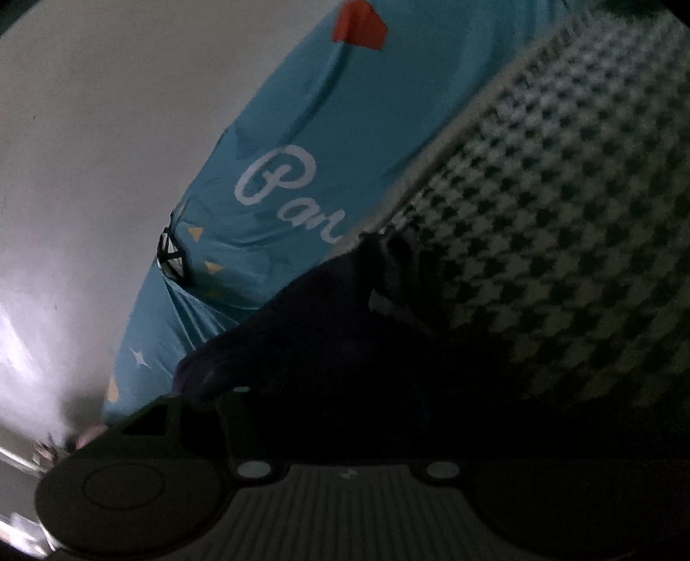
Which one is less deep in the scene, pixel 518,144 or pixel 405,546? Answer: pixel 405,546
pixel 504,282 or pixel 456,82 nearer to camera Answer: pixel 504,282
Is pixel 481,205 out past 43 centimetres from the camera? Return a boolean. Answer: false
Could you tell me how far apart pixel 481,205 and pixel 338,523 really are? Answer: roughly 22.2 centimetres
Could you estimate how far pixel 338,523 is from the camera? Answer: roughly 4.3 centimetres
Let me know the depth of pixel 175,254. Answer: roughly 34.4 centimetres
How much distance lies between pixel 504,282 and pixel 456,82, point to point? Answer: roughly 20.0 centimetres
